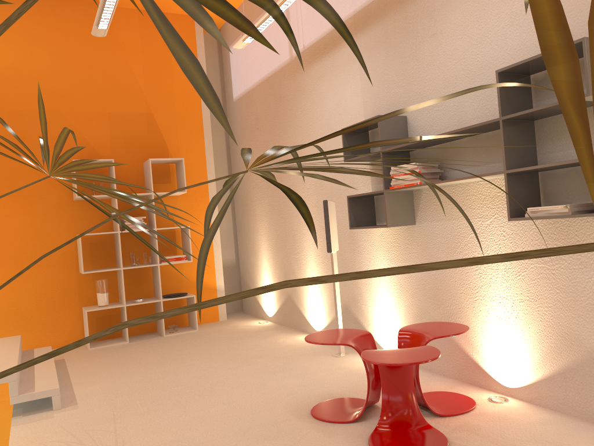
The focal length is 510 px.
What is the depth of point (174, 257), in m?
5.91
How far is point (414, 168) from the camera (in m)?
3.44
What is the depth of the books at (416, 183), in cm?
343.6
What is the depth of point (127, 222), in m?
5.78
